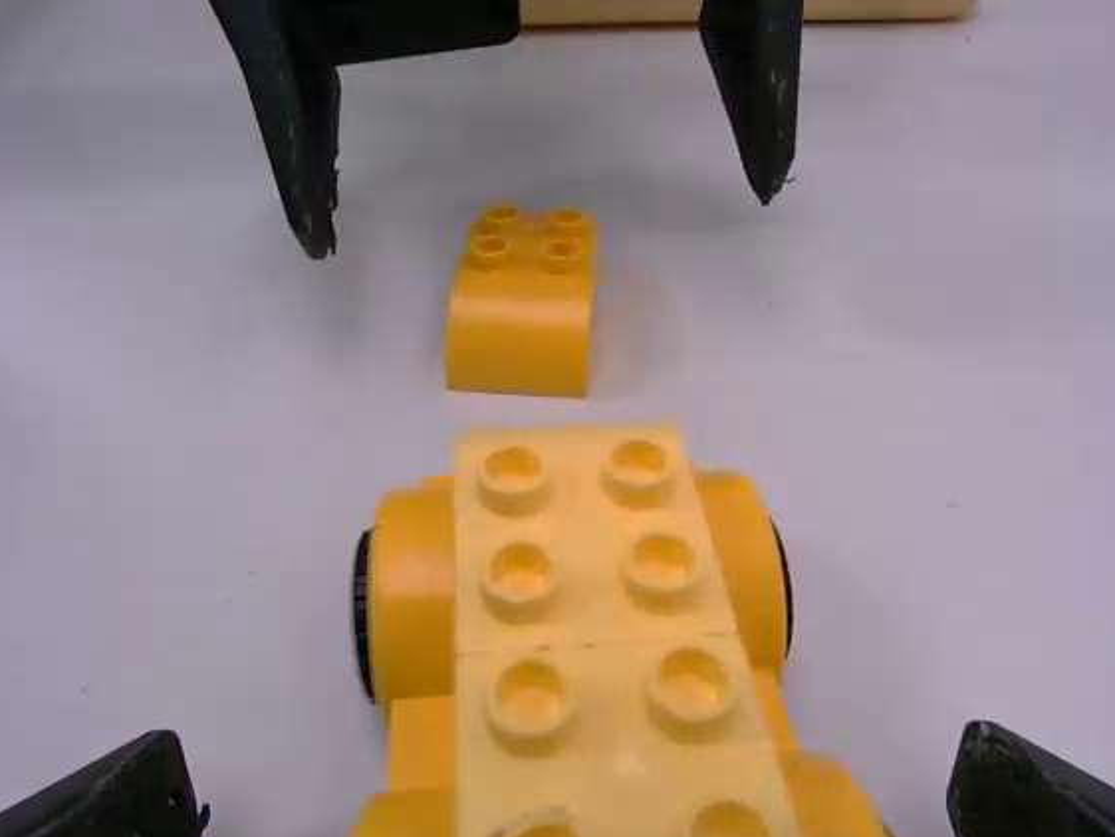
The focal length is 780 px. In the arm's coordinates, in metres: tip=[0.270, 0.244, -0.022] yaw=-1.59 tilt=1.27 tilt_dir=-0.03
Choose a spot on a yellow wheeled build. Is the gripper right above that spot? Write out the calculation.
Yellow wheeled build: pixel (572, 603)
Spot straight below the gripper: (573, 770)
Gap right in the image ≈ -0.001 m
Gap up in the image ≈ 0.009 m
Image right, in the arm's axes = (cos(yaw), sin(yaw)) = (cos(-1.59), sin(-1.59)) = (-0.019, -1.000)
Image up, in the arm's axes = (-sin(yaw), cos(yaw)) = (1.000, -0.019)
Move = gap right * image right + gap up * image up = -0.001 * (-0.019, -1.000) + 0.009 * (1.000, -0.019) = (0.009, 0.001) m
New position = tip + move = (0.270, 0.244) + (0.009, 0.001) = (0.279, 0.245) m
Length of the move = sqrt(0.009^2 + 0.001^2) = 0.009 m
Lined up (within 0.02 m)? 0.009 < 0.02, so yes
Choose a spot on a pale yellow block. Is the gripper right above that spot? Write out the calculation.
Pale yellow block: pixel (625, 778)
Spot straight below the gripper: (573, 770)
Gap right in the image ≈ 0.004 m
Gap up in the image ≈ -0.011 m
Image right, in the arm's axes = (cos(yaw), sin(yaw)) = (cos(-1.59), sin(-1.59)) = (-0.019, -1.000)
Image up, in the arm's axes = (-sin(yaw), cos(yaw)) = (1.000, -0.019)
Move = gap right * image right + gap up * image up = 0.004 * (-0.019, -1.000) + (-0.011) * (1.000, -0.019) = (-0.011, -0.004) m
New position = tip + move = (0.270, 0.244) + (-0.011, -0.004) = (0.259, 0.240) m
Length of the move = sqrt((-0.011)^2 + (-0.004)^2) = 0.012 m
Lined up (within 0.02 m)? 0.012 < 0.02, so yes
